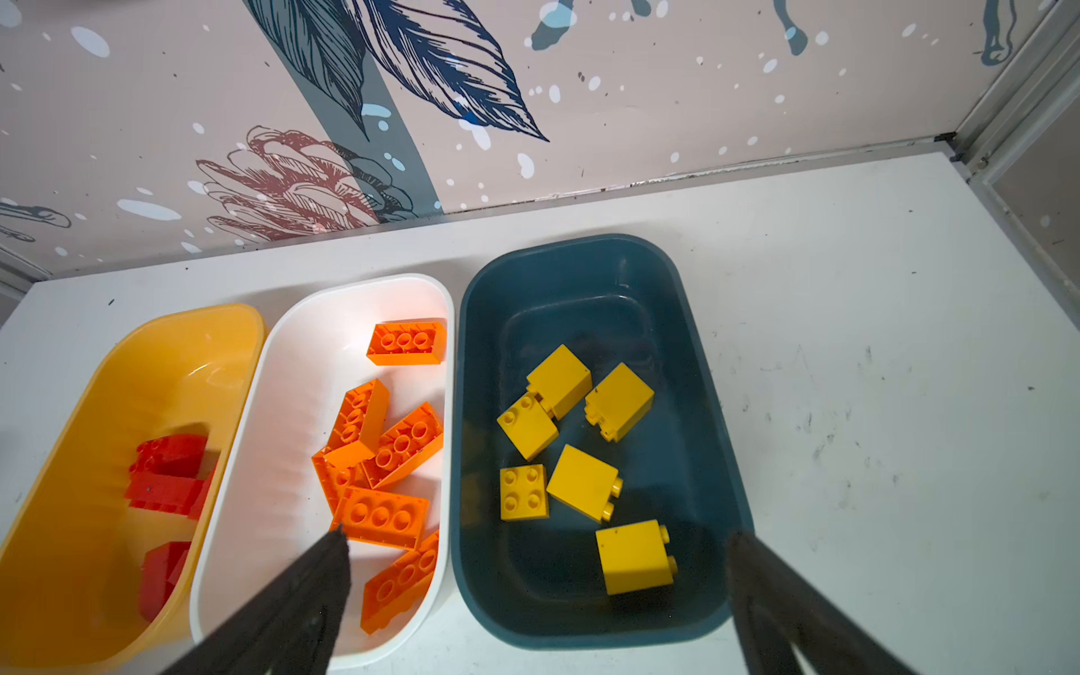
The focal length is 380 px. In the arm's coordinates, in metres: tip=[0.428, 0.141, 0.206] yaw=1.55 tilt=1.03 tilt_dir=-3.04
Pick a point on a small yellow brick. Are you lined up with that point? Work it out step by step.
Small yellow brick: pixel (523, 498)
Spot straight below the gripper: (591, 568)
Error right in the image: about -0.043 m
Error up in the image: about 0.039 m
Image right, in the arm's axes = (cos(yaw), sin(yaw)) = (cos(1.55), sin(1.55)) = (0.021, 1.000)
Image up, in the arm's axes = (-sin(yaw), cos(yaw)) = (-1.000, 0.021)
Move = error right * image right + error up * image up = -0.043 * (0.021, 1.000) + 0.039 * (-1.000, 0.021) = (-0.040, -0.042) m
Goal = tip + move = (0.428, 0.141) + (-0.040, -0.042) = (0.388, 0.099) m
Distance to move = sqrt((-0.040)^2 + (-0.042)^2) = 0.058 m
Lined up (within 0.02 m)? 0.058 >= 0.02, so no
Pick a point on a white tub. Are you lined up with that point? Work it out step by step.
White tub: pixel (271, 512)
Spot straight below the gripper: (591, 568)
Error right in the image: about -0.236 m
Error up in the image: about 0.036 m
Image right, in the arm's axes = (cos(yaw), sin(yaw)) = (cos(1.55), sin(1.55)) = (0.021, 1.000)
Image up, in the arm's axes = (-sin(yaw), cos(yaw)) = (-1.000, 0.021)
Move = error right * image right + error up * image up = -0.236 * (0.021, 1.000) + 0.036 * (-1.000, 0.021) = (-0.041, -0.235) m
Goal = tip + move = (0.428, 0.141) + (-0.041, -0.235) = (0.387, -0.094) m
Distance to move = sqrt((-0.041)^2 + (-0.235)^2) = 0.239 m
Lined up (within 0.02 m)? 0.239 >= 0.02, so no
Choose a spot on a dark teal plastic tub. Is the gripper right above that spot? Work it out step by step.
Dark teal plastic tub: pixel (594, 296)
Spot straight below the gripper: (591, 568)
Error right in the image: about 0.019 m
Error up in the image: about 0.197 m
Image right, in the arm's axes = (cos(yaw), sin(yaw)) = (cos(1.55), sin(1.55)) = (0.021, 1.000)
Image up, in the arm's axes = (-sin(yaw), cos(yaw)) = (-1.000, 0.021)
Move = error right * image right + error up * image up = 0.019 * (0.021, 1.000) + 0.197 * (-1.000, 0.021) = (-0.197, 0.023) m
Goal = tip + move = (0.428, 0.141) + (-0.197, 0.023) = (0.231, 0.164) m
Distance to move = sqrt((-0.197)^2 + 0.023^2) = 0.198 m
Lined up (within 0.02 m)? 0.198 >= 0.02, so no
